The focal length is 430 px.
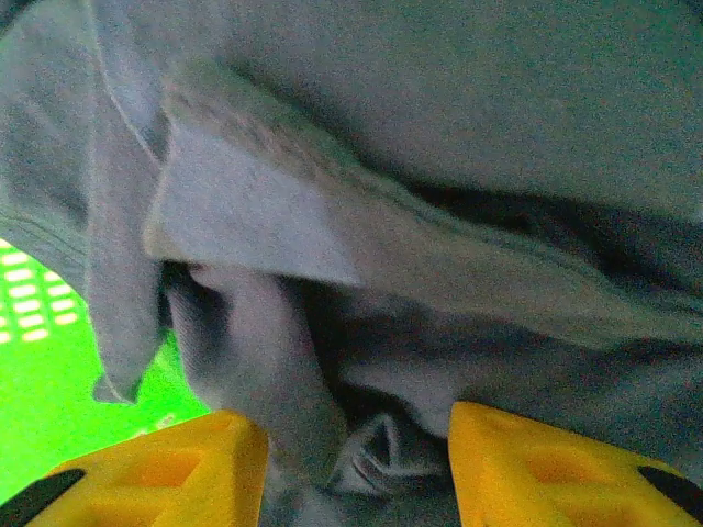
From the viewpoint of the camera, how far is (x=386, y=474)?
94 mm

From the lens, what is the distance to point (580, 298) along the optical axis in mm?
63

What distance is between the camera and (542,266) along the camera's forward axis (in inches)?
2.41

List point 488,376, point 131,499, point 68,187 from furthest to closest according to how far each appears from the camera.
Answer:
point 68,187 → point 488,376 → point 131,499

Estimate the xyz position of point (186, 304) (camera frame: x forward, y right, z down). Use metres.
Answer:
(0.095, -0.038, 0.010)

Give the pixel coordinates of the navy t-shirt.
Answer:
(439, 165)

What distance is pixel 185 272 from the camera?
0.321 feet

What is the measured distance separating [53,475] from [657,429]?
98 millimetres

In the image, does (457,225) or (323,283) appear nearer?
(457,225)

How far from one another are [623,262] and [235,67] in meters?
0.066

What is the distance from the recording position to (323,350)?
0.092 metres

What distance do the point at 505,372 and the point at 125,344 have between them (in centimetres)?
9.8

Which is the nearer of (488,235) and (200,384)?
(488,235)

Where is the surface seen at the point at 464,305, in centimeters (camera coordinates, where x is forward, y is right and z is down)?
(6.9, 1.7, 0.7)

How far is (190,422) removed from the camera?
7.9 centimetres

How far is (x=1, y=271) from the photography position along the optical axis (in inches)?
6.61

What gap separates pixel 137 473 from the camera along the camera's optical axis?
68mm

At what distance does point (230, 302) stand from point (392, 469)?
0.159 ft
